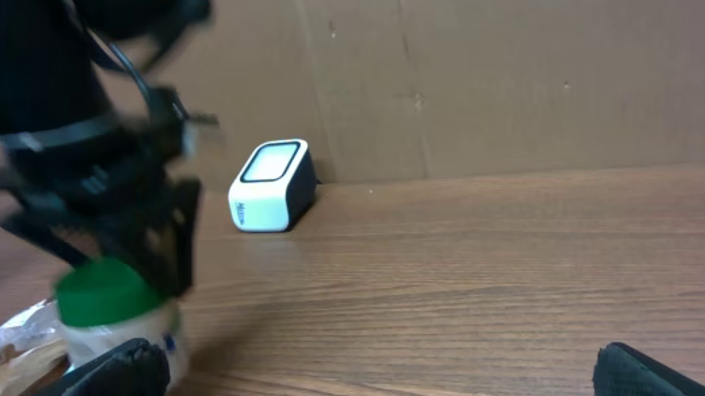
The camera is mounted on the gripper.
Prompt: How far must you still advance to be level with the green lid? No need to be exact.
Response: 6 inches.

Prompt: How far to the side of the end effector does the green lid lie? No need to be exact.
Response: 7 inches left.

